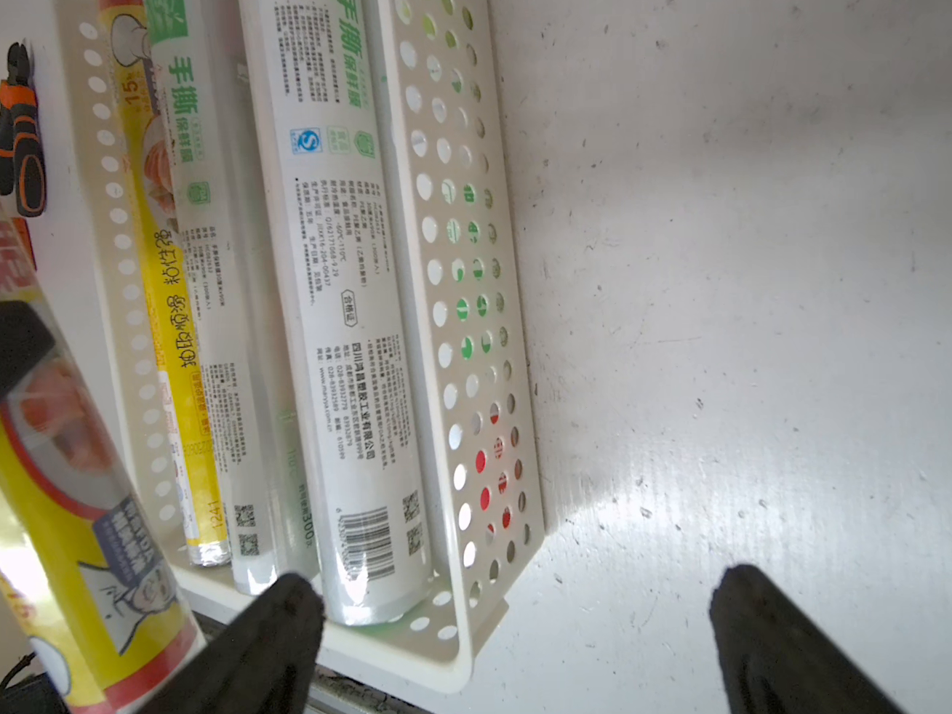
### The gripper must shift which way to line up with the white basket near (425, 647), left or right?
left

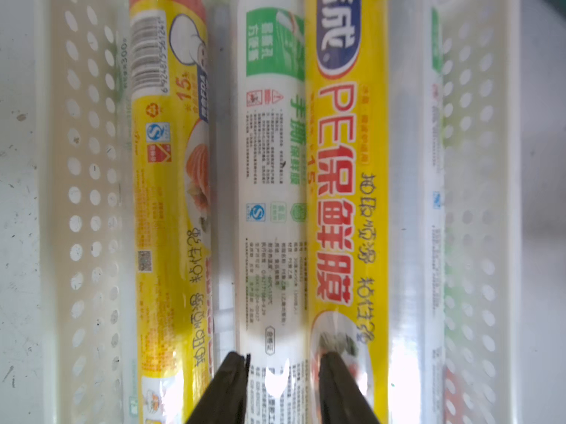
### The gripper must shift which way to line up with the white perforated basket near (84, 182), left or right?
left

